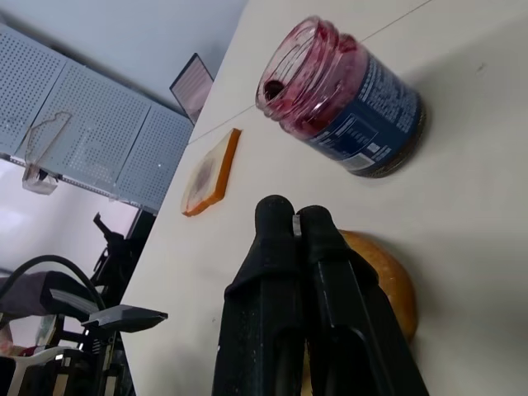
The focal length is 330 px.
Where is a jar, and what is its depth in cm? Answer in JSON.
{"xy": [327, 91], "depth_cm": 14.6}
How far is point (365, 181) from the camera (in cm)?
19.6
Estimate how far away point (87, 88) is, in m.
1.40
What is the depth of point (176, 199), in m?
0.60
